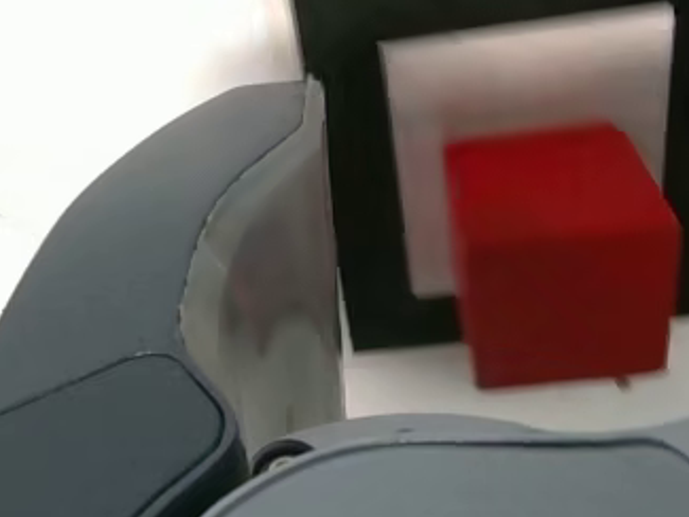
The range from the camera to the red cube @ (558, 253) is 0.161 meters.
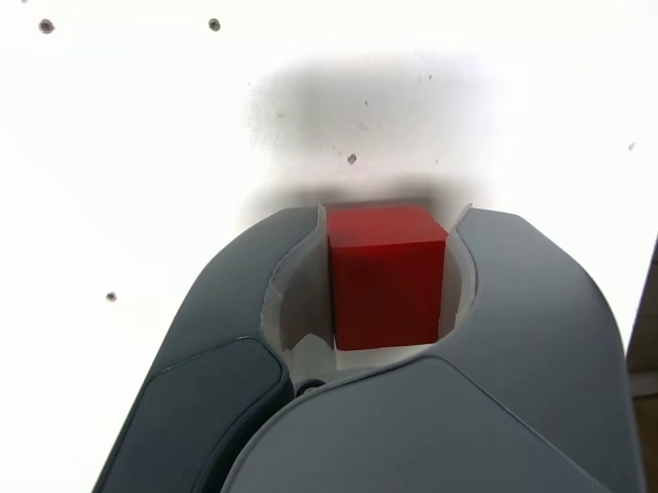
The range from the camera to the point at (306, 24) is 0.156 meters.
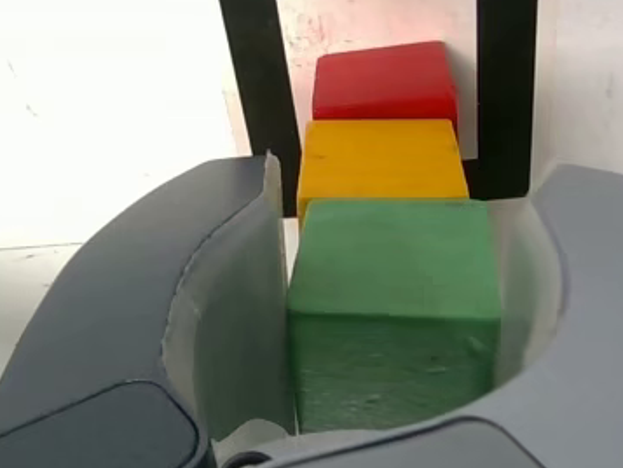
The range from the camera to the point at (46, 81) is 0.232 meters.
